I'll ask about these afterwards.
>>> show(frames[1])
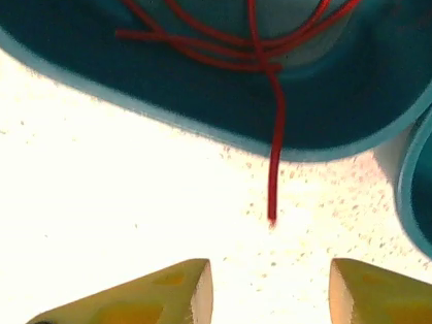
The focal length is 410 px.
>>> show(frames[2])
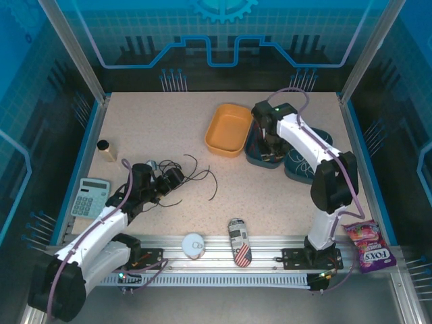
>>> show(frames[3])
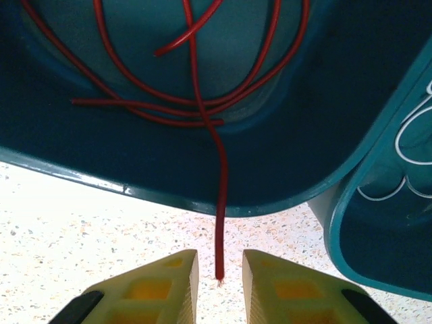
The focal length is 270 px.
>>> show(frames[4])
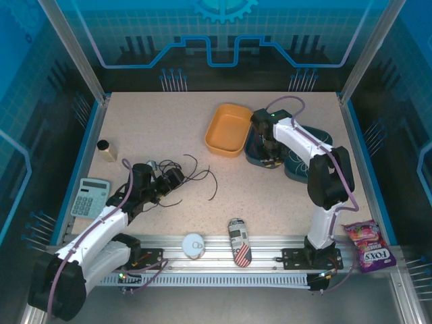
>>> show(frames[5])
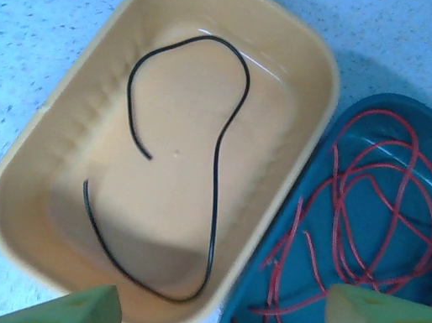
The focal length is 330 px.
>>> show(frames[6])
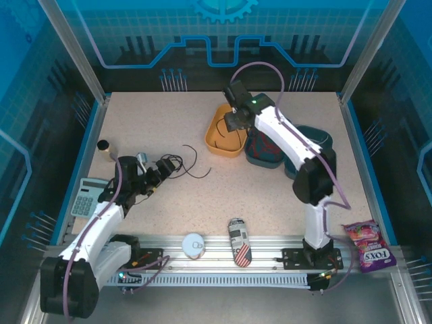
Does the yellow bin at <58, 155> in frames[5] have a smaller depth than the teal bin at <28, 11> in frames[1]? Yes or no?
no

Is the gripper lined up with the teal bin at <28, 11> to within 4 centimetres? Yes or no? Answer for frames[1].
no

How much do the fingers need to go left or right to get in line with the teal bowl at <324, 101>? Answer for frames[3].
right by 4.7 centimetres

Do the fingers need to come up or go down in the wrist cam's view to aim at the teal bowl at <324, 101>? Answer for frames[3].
up

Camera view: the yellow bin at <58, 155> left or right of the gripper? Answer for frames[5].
left

